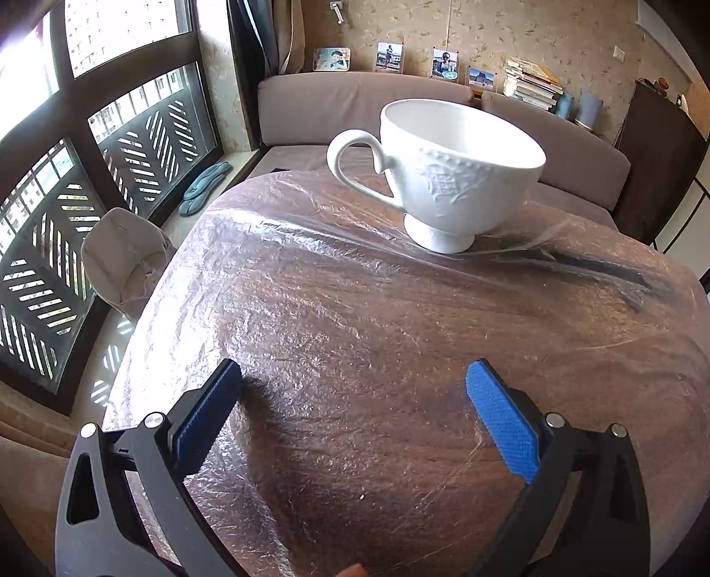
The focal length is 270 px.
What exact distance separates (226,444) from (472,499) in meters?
0.10

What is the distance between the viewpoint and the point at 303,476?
0.284ft

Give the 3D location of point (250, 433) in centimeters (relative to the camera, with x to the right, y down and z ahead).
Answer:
(-4.2, 5.9, 9.6)

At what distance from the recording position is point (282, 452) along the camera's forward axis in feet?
0.30

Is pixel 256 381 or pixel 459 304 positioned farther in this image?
pixel 459 304

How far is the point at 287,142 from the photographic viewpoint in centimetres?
112.2

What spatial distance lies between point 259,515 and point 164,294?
13.0 centimetres

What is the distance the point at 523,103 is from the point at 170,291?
1.34 meters

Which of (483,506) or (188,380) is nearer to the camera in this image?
(483,506)

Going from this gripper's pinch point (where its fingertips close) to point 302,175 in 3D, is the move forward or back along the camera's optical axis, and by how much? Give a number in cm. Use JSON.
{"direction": "forward", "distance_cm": 6.9}

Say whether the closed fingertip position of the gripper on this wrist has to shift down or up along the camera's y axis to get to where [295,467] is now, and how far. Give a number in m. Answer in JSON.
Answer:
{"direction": "down", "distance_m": 0.034}

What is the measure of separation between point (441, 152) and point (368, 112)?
1114mm

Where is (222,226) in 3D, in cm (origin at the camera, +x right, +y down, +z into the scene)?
(-8.9, -4.4, 16.8)

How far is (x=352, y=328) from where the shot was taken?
12.5cm

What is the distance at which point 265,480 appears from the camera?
3.33 inches

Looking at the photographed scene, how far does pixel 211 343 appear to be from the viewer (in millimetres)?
119

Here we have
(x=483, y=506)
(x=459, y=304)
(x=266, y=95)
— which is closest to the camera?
(x=483, y=506)

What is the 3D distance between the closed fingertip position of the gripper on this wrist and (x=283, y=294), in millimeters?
48

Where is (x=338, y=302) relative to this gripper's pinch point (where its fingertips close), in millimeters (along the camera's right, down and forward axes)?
(-7, -29, 2)

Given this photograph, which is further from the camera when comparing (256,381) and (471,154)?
(471,154)

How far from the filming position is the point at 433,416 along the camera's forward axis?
0.10 metres

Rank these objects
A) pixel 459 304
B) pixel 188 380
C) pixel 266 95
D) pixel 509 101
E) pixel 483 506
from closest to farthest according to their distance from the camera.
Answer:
pixel 483 506
pixel 188 380
pixel 459 304
pixel 509 101
pixel 266 95

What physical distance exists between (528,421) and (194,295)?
0.538 feet

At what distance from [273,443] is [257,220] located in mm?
136

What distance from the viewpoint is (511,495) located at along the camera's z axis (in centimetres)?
7.6

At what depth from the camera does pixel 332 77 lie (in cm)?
87.0

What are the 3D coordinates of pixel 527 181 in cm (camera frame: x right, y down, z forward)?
(7.5, -4.7, 9.3)
